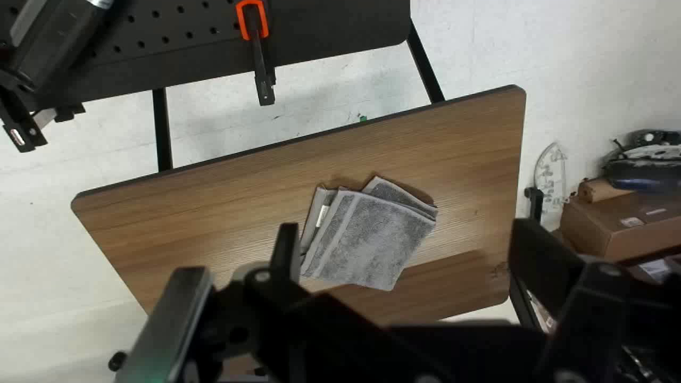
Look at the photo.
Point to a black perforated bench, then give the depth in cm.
x=202, y=48, 43.0 cm
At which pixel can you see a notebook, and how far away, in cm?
no notebook visible
